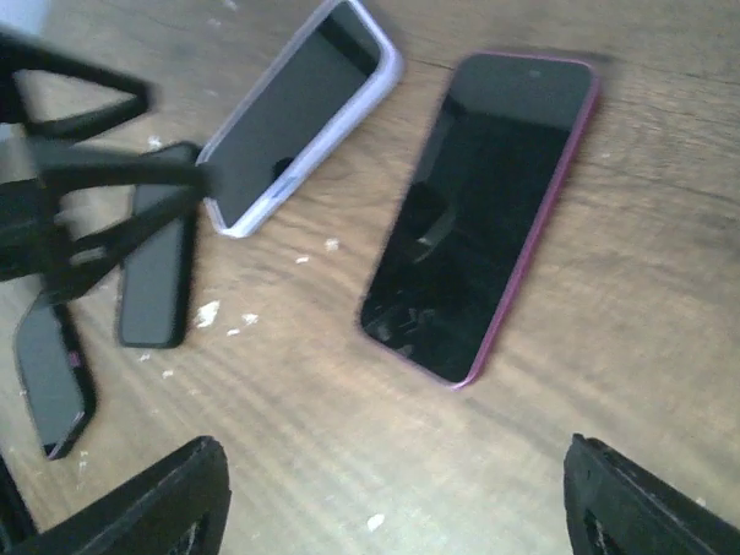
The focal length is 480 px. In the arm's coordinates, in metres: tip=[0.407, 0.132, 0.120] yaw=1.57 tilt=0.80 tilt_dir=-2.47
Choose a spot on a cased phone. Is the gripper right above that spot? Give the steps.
Cased phone: pixel (55, 376)
Spot straight below the gripper: (552, 420)
Error right in the image ≈ -0.412 m
Error up in the image ≈ 0.012 m
Image right, in the arm's axes = (cos(yaw), sin(yaw)) = (cos(1.57), sin(1.57)) = (0.001, 1.000)
Image up, in the arm's axes = (-sin(yaw), cos(yaw)) = (-1.000, 0.001)
Move = error right × image right + error up × image up = -0.412 × (0.001, 1.000) + 0.012 × (-1.000, 0.001) = (-0.012, -0.412) m
Target = tip + move = (0.407, 0.132) + (-0.012, -0.412) = (0.395, -0.280) m
Length of the move = √((-0.012)² + (-0.412)²) = 0.412 m
Lined up (within 0.02 m)? 0.412 ≥ 0.02, so no
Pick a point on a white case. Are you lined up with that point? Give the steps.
White case: pixel (387, 74)
Spot straight below the gripper: (552, 420)
Error right in the image ≈ -0.074 m
Error up in the image ≈ 0.173 m
Image right, in the arm's axes = (cos(yaw), sin(yaw)) = (cos(1.57), sin(1.57)) = (0.001, 1.000)
Image up, in the arm's axes = (-sin(yaw), cos(yaw)) = (-1.000, 0.001)
Move = error right × image right + error up × image up = -0.074 × (0.001, 1.000) + 0.173 × (-1.000, 0.001) = (-0.173, -0.074) m
Target = tip + move = (0.407, 0.132) + (-0.173, -0.074) = (0.234, 0.058) m
Length of the move = √((-0.173)² + (-0.074)²) = 0.188 m
Lined up (within 0.02 m)? 0.188 ≥ 0.02, so no
